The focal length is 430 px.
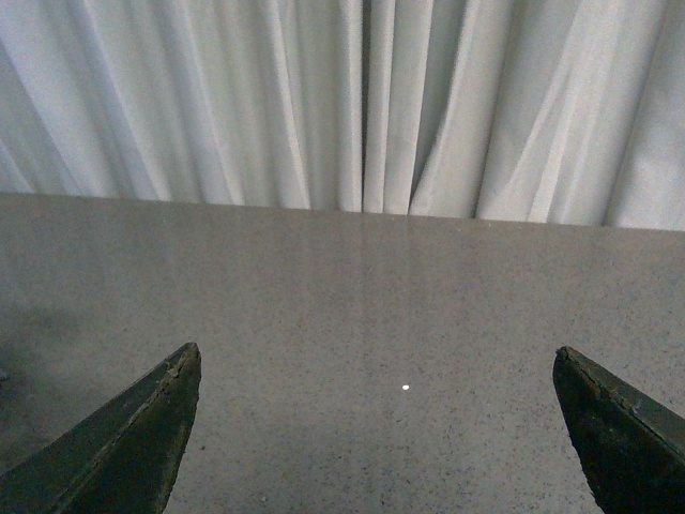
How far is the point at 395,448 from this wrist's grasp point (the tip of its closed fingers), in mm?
269

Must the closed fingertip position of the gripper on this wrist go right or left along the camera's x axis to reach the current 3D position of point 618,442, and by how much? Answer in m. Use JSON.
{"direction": "right", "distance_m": 0.043}

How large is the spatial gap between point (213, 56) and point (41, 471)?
652 mm

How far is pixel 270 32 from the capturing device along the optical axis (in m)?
0.549

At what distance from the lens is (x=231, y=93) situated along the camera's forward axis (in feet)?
2.116

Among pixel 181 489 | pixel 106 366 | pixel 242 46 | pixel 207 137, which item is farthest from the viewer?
pixel 207 137

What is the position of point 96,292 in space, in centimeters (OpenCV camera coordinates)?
(-30.5, 3.8, 52.5)

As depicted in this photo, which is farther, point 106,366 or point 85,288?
point 85,288

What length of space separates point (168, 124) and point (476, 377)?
601mm

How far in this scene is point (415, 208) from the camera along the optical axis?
2.182 feet

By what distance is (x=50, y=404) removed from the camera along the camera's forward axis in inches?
15.10

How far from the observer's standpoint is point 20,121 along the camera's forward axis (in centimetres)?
72.1

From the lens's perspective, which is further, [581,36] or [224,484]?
[581,36]

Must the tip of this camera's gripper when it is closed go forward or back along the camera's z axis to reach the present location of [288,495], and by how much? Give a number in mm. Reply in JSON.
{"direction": "forward", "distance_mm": 208}

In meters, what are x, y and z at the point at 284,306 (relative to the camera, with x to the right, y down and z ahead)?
(-0.068, 0.052, 0.494)

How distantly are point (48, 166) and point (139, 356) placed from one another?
536mm

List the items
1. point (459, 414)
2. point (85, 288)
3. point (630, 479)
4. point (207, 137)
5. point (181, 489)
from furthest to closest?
point (207, 137) > point (85, 288) > point (459, 414) > point (181, 489) > point (630, 479)

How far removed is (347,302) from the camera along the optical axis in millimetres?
497

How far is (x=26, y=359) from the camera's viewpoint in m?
0.431

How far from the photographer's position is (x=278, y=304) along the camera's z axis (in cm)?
49.8

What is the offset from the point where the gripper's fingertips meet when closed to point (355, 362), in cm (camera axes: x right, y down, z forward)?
(0.5, 7.5, 31.5)

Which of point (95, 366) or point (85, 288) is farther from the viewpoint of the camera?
point (85, 288)

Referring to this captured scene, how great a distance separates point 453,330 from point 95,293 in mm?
431

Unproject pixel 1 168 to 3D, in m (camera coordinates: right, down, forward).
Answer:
(-0.629, -0.172, 0.778)

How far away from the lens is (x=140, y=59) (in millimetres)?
639

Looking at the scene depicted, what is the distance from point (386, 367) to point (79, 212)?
61.6 cm
